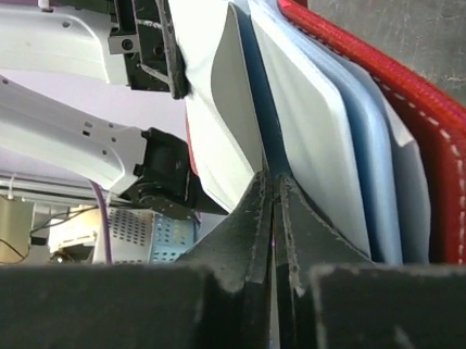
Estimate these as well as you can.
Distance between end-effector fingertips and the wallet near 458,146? Close to 79 mm.
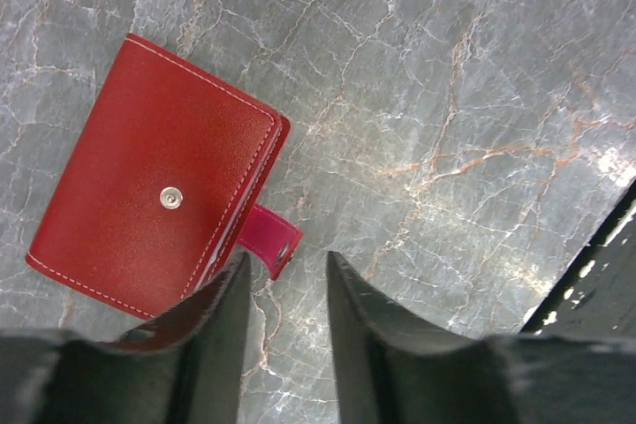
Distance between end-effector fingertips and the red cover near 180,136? Close to 65 mm.
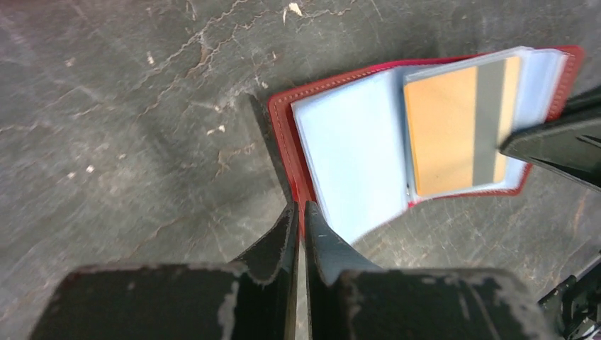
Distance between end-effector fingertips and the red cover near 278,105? Close to 54 mm.
